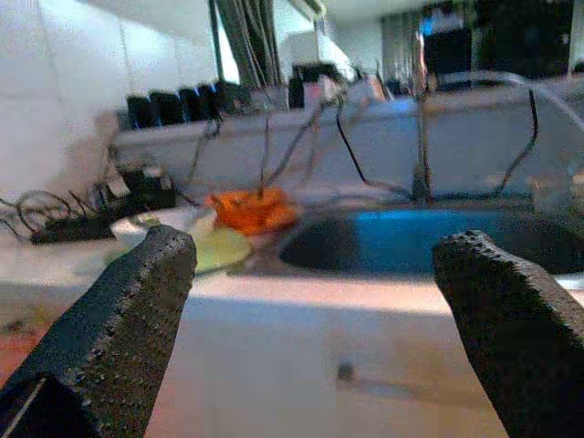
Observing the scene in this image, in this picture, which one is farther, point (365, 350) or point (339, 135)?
point (339, 135)

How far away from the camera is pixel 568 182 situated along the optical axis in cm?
64.7

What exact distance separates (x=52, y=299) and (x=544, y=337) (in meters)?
0.651

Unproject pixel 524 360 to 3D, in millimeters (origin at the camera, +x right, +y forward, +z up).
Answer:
(45, 70, -27)

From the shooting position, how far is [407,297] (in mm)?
394

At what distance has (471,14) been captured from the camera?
34.77 inches

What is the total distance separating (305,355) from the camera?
432 millimetres

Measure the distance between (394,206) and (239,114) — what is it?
0.430 meters

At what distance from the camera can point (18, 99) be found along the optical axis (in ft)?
2.872

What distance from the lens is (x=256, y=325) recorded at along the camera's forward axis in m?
0.442

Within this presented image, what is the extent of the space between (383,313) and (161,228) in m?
0.327

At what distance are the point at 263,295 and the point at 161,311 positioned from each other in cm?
37.5

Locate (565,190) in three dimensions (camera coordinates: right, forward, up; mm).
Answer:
(490, 651, 50)

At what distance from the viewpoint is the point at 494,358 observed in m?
0.078

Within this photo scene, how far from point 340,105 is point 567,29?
0.474 m

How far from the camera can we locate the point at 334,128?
861 mm

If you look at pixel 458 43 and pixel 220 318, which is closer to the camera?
pixel 220 318

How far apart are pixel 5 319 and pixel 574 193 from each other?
3.532 ft

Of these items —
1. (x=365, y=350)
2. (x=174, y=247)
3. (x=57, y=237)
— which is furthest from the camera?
(x=57, y=237)

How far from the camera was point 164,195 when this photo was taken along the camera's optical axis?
3.293 ft

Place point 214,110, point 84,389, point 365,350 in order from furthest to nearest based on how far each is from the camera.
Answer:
1. point 214,110
2. point 365,350
3. point 84,389

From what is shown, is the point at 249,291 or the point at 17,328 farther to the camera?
the point at 17,328

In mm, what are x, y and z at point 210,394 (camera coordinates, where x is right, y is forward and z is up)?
(-112, 509, -246)
